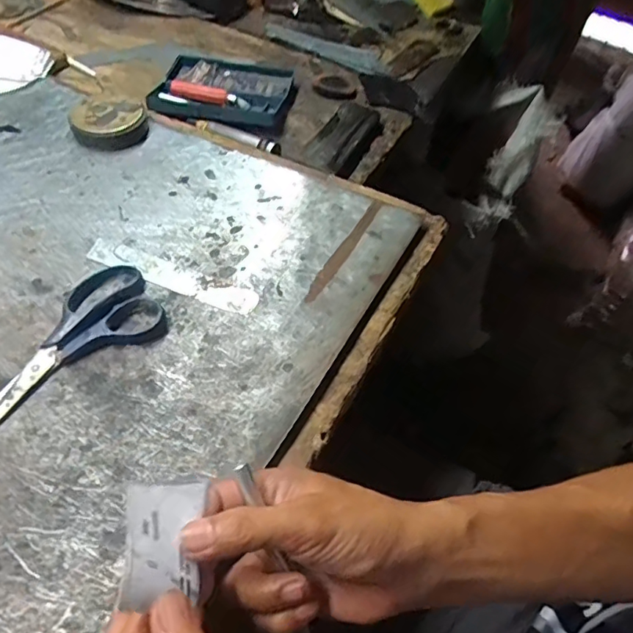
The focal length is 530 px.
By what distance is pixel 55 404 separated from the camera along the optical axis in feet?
1.232

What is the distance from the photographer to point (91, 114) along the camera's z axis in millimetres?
551

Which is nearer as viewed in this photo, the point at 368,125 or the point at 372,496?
the point at 372,496

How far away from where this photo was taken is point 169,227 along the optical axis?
1.596 feet

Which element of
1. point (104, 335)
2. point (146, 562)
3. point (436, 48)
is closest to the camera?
point (146, 562)

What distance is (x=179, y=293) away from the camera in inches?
17.37

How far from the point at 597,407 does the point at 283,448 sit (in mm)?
1449

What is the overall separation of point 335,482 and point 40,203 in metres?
0.391

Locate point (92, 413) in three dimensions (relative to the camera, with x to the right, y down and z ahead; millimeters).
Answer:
(-157, 68, 373)

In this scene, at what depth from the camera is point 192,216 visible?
0.498 metres

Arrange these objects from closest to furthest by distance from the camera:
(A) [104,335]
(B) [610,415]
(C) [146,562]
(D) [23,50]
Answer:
1. (C) [146,562]
2. (A) [104,335]
3. (D) [23,50]
4. (B) [610,415]

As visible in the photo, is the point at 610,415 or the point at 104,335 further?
the point at 610,415

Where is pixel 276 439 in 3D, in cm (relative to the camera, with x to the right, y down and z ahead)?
(-2.7, 8.4, 36.1)

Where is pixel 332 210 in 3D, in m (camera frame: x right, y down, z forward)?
(0.015, -0.100, 0.502)

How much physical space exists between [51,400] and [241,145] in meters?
0.328

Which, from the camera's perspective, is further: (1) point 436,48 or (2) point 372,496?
(1) point 436,48

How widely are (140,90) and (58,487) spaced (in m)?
0.530

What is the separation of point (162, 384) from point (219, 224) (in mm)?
171

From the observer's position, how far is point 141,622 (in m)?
0.234

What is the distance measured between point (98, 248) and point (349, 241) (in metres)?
0.221

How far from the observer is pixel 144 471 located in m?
0.350

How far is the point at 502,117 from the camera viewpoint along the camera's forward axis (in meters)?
1.022

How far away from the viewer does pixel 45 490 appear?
0.339 meters
